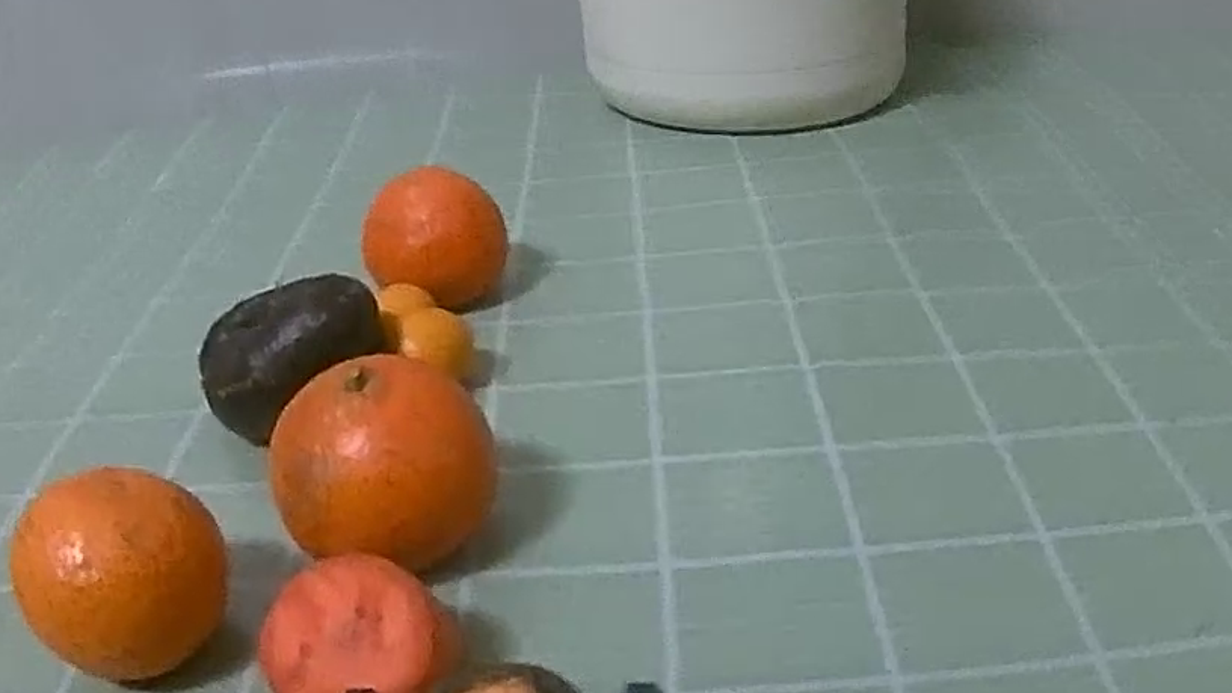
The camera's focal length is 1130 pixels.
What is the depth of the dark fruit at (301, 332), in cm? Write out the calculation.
True span ≈ 4.5 cm
Endpoints: (211, 405), (362, 283)
Apparent span = √((362 - 211)² + (405 - 283)²) = 194 px
Distance from the camera = focal length · true span / apparent span = 1130 · 4.5 / 194 = 26.2 cm
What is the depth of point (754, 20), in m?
0.37
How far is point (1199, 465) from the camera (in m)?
0.21
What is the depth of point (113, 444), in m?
0.28
